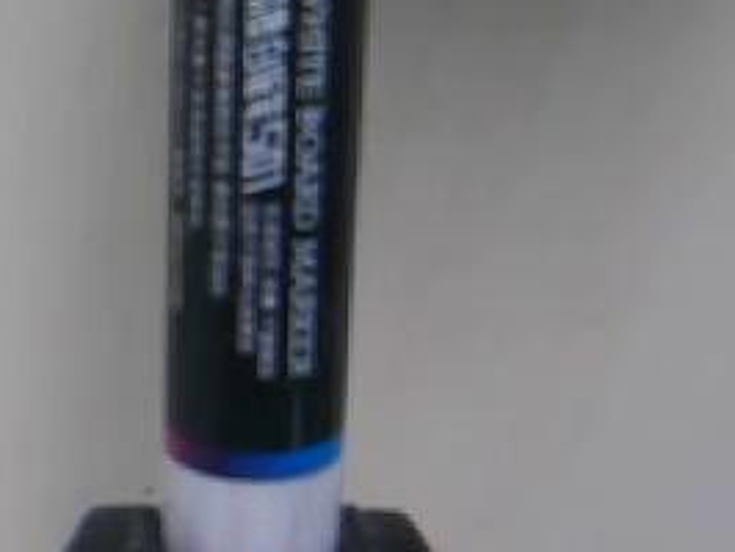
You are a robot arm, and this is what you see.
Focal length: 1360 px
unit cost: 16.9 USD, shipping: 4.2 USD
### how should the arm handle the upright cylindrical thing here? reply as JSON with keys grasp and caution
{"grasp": "close the jaws on opposite sides of the barrel", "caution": "use moderate force so it doesn't slip or roll"}

### How far is the spot at pixel 255,484 away from the marker located at 258,200? No need to be exact. Reply in plain English.
That's roughly 0.02 metres.

### Please determine how far apart the spot at pixel 283,78 and the spot at pixel 589,506 are. No need to be exact. Reply in plain English.
approx 0.09 metres

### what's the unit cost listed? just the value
16.9 USD

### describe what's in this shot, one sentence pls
A close-up, slightly blurry view of a dark whiteboard marker with a white lower end, standing upright between dark gripper-like parts against a plain greyish background.

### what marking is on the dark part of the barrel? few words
pale printed lettering running lengthwise

